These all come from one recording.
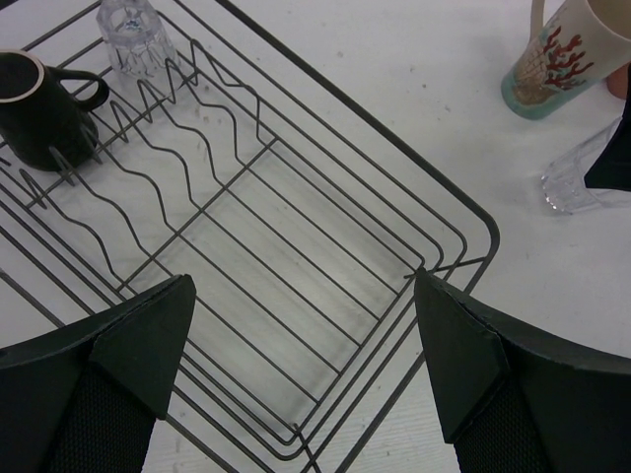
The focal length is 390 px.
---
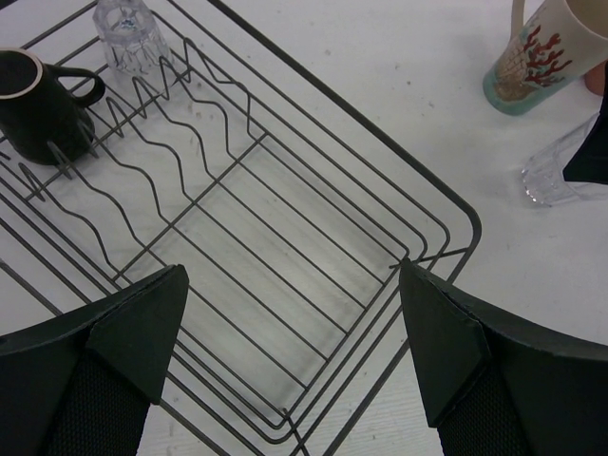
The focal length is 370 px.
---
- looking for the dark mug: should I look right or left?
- Left
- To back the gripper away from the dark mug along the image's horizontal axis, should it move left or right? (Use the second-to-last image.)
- Right
